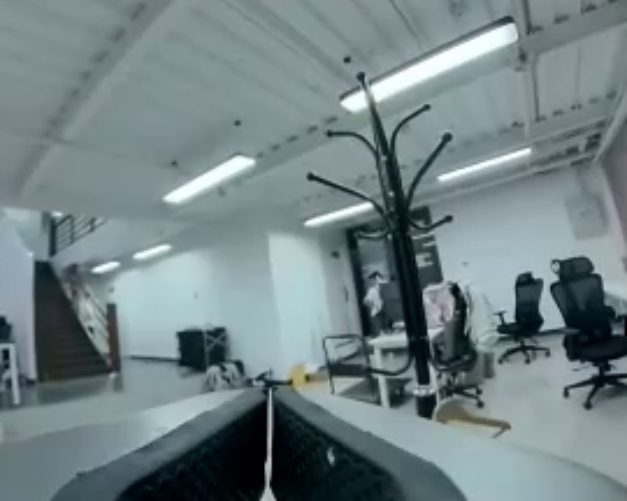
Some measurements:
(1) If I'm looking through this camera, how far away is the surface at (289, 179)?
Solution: 4.707 metres
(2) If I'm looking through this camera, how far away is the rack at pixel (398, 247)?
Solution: 0.830 metres
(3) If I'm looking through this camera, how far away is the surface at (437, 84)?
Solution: 2.711 metres
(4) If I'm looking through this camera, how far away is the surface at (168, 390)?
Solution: 4.683 metres
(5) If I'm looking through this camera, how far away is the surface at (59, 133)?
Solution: 2.292 metres
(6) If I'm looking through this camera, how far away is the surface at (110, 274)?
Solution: 6.112 metres
